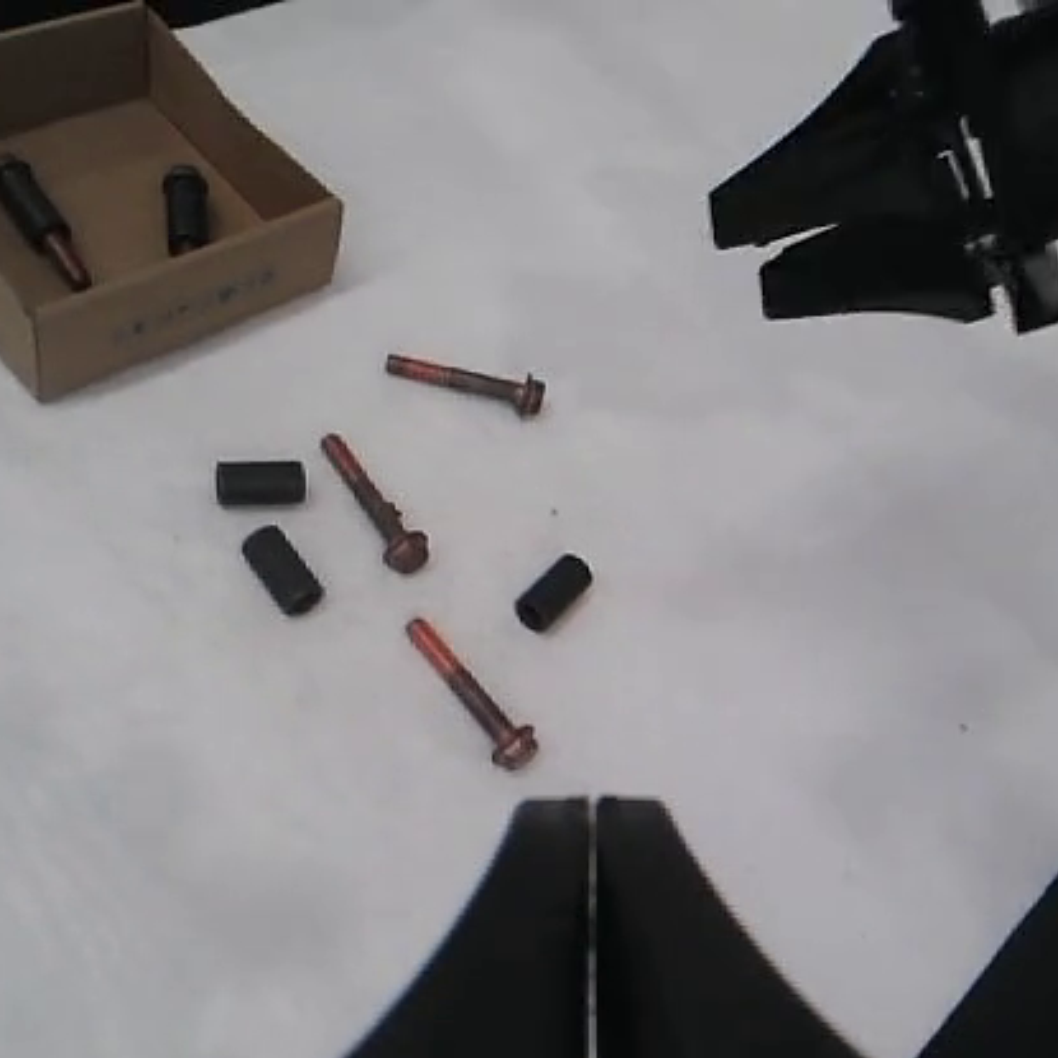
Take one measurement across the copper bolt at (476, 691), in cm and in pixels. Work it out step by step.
Actual span ≈ 6.8 cm
Edges: (432, 627), (526, 764)
Span in pixels = √((526 − 432)² + (764 − 627)²) = 166 px
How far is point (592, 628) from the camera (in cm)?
52.3
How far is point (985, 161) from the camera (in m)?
0.326
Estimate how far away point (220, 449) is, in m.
0.518
